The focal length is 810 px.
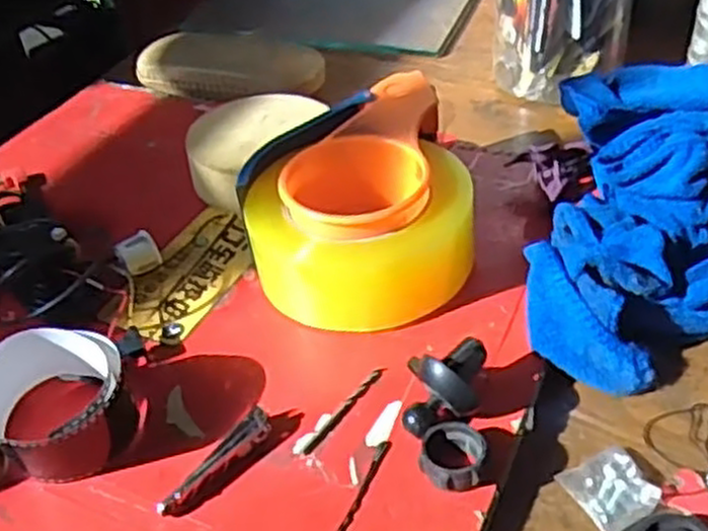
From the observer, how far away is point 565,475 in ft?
1.17

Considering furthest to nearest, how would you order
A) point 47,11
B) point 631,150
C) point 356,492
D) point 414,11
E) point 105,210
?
point 47,11 → point 414,11 → point 105,210 → point 631,150 → point 356,492

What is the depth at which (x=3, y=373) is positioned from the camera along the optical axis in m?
0.36

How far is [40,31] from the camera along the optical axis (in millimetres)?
1805

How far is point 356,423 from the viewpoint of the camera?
37.4 centimetres

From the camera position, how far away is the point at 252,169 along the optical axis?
0.44m

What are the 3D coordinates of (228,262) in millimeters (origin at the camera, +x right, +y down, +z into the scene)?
(-73, -1, 471)

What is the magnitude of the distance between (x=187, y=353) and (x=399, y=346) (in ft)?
0.36

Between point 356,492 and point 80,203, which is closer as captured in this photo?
point 356,492

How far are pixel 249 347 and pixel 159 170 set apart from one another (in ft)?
0.62

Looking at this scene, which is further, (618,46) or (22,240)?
(618,46)

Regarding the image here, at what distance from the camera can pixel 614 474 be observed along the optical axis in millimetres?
351

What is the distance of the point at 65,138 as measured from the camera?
0.60 metres

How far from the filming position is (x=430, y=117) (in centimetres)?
48.4

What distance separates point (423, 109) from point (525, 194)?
0.08 m

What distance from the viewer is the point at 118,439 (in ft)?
1.22

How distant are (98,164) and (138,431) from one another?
25.0 cm

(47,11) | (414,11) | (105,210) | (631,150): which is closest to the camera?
(631,150)

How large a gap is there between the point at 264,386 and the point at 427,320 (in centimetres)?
9.2

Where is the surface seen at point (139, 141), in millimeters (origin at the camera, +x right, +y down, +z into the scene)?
(-156, -90, 586)

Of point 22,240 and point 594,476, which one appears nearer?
point 594,476

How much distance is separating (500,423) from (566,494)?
0.132 feet

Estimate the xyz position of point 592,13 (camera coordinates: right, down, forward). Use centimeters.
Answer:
(16.6, -17.6, 57.2)
